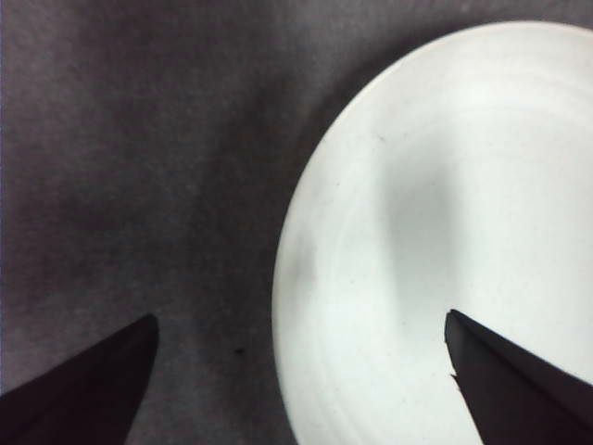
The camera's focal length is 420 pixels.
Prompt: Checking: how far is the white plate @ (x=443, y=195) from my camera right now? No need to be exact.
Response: 17 centimetres

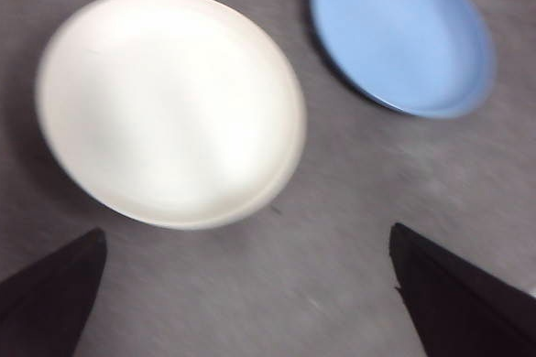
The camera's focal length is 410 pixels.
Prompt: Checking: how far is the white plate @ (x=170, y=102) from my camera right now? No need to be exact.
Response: 35 centimetres

